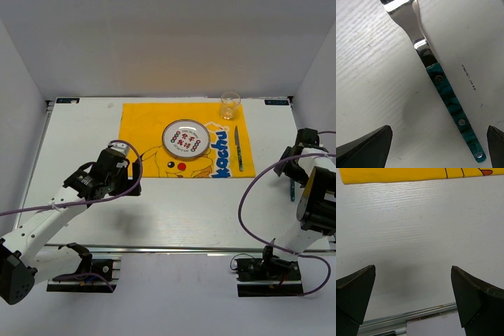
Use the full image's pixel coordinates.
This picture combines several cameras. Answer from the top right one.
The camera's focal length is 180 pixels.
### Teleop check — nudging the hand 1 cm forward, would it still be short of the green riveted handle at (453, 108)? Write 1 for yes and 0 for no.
1

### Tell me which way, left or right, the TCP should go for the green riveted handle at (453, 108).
right

